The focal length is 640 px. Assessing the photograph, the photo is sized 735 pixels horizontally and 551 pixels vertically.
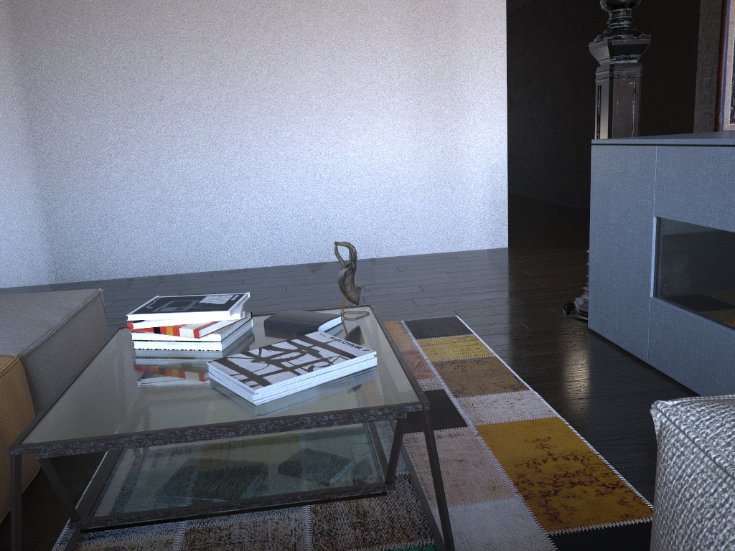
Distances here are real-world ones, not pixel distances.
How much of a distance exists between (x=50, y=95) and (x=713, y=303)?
4.19m

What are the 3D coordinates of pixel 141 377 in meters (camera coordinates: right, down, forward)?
(-0.51, 0.22, 1.43)

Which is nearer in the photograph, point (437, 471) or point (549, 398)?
point (437, 471)

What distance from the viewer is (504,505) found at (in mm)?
1556

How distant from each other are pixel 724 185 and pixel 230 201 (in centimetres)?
343

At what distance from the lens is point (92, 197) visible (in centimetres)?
449

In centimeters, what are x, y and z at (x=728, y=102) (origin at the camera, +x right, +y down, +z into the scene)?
(278, -136, 490)

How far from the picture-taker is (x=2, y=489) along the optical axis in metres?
1.56

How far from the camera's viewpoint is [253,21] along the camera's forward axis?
4380mm

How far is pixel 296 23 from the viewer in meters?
4.42

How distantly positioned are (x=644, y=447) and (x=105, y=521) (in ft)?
4.66

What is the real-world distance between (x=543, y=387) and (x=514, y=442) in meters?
0.46

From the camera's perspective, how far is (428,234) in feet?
16.0

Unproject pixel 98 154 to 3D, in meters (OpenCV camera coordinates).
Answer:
(-1.87, -0.87, 4.43)

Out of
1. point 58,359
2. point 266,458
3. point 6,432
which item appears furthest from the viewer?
point 58,359

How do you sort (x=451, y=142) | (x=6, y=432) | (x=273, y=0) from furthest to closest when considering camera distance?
(x=451, y=142)
(x=273, y=0)
(x=6, y=432)

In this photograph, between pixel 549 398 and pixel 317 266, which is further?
pixel 317 266

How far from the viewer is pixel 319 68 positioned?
450cm

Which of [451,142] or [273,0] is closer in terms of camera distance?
[273,0]

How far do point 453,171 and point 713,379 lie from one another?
302 centimetres

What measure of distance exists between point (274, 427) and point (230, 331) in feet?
1.63

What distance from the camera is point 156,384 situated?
4.55 ft

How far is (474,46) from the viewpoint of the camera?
15.1 ft
